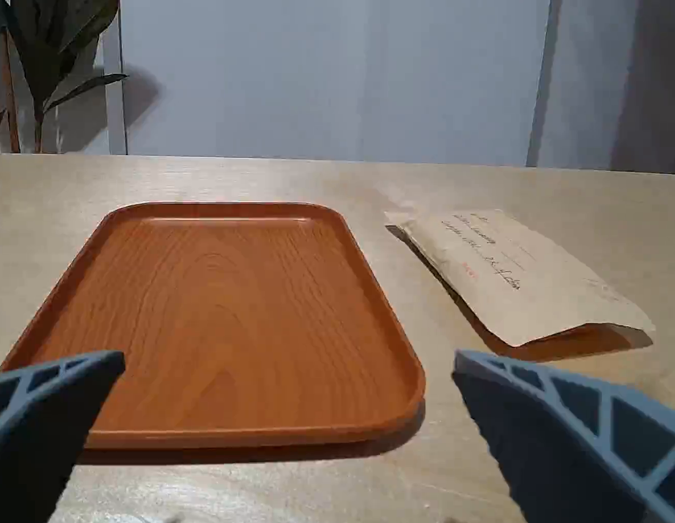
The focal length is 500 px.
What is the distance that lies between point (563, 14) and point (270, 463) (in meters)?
1.922

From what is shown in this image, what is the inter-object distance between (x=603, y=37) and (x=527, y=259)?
183.0 centimetres

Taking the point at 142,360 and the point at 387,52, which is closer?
the point at 142,360

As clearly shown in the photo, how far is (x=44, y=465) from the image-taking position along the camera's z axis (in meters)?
0.082

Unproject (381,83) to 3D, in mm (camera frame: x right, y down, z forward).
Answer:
(142, -533, 1477)

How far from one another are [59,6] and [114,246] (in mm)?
1174

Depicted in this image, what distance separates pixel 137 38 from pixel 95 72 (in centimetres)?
23.0

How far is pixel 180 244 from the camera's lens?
325 millimetres

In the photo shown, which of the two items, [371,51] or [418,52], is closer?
[418,52]

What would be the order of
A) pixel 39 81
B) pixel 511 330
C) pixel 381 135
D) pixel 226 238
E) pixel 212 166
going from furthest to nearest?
pixel 381 135
pixel 39 81
pixel 212 166
pixel 226 238
pixel 511 330

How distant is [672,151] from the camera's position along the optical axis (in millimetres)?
1933

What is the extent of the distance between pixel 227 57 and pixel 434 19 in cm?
65.0

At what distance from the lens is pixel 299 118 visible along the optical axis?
64.12 inches

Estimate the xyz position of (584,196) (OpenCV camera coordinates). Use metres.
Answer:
(0.250, -0.063, 0.500)

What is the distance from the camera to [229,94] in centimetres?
156.3

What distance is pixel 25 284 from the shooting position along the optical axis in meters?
0.269

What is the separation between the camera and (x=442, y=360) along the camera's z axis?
0.236 meters

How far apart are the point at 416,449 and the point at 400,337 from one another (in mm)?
59

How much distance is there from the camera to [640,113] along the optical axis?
1844mm

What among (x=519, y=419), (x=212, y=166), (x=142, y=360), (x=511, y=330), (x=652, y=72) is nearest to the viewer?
(x=519, y=419)

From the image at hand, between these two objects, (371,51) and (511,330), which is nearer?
(511,330)

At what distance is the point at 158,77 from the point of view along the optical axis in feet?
4.936

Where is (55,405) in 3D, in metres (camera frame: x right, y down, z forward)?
(-0.050, 0.027, 0.085)
